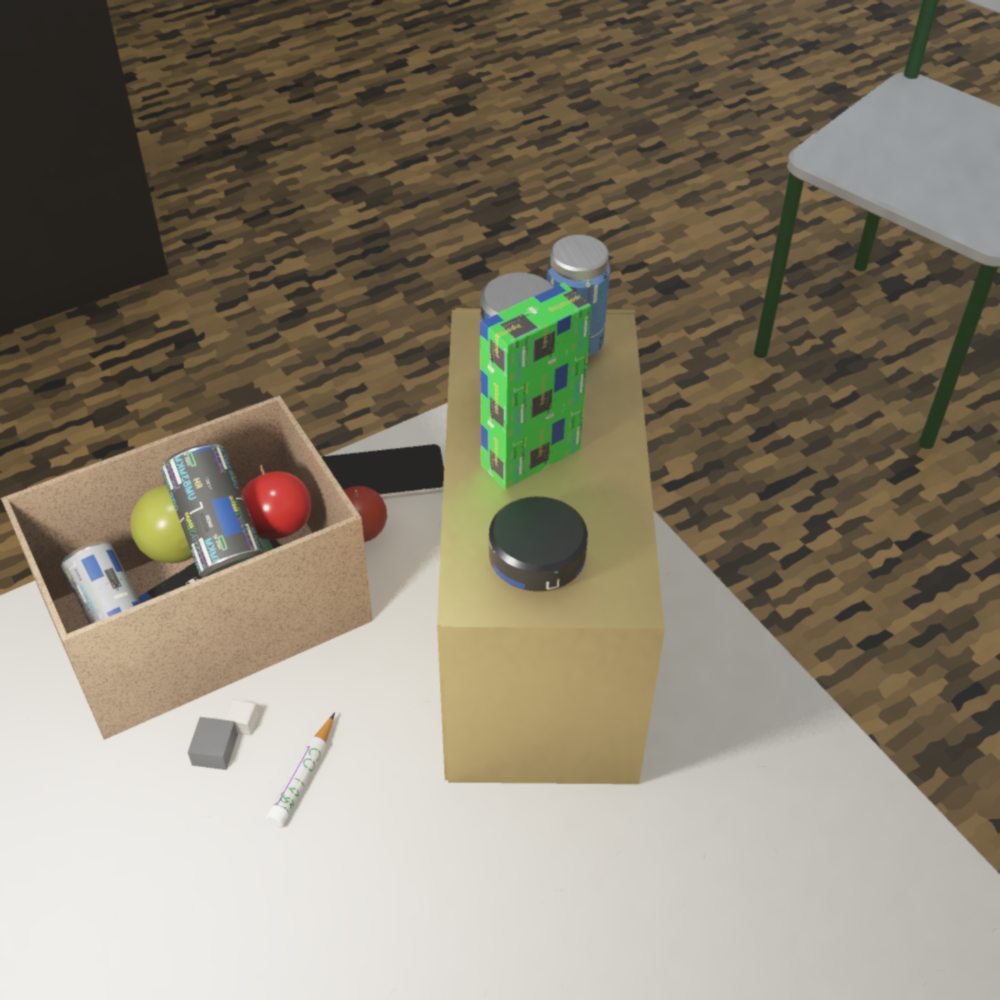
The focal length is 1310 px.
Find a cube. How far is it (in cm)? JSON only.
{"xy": [243, 716], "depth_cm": 130.8}
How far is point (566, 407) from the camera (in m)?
1.177
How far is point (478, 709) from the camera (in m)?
1.189
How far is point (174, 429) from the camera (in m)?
2.511
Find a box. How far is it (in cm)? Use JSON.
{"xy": [533, 383], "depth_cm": 112.4}
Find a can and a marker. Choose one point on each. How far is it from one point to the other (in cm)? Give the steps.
Can: at (537, 543), depth ≈ 111.2 cm
Marker: at (299, 775), depth ≈ 127.2 cm
Difference in the image plane ≈ 32.3 cm
Depth difference = 127.2 − 111.2 = 16.0 cm
Straight-line distance = √(difference in the image plane² + depth difference²) = √(32.3² + 16.0²) = 36.0 cm
